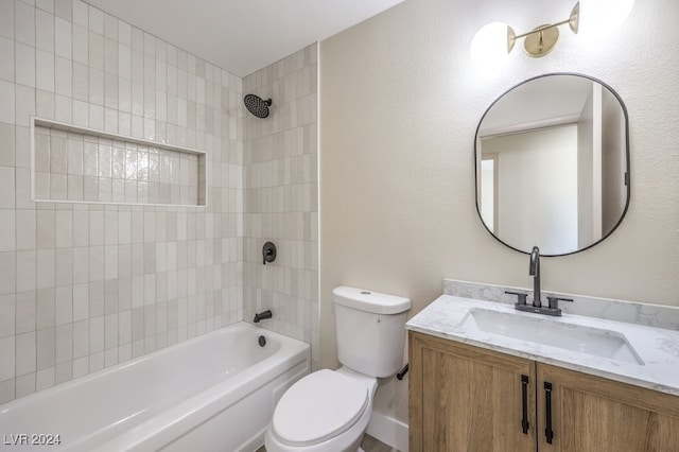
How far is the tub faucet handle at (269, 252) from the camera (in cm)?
210.2
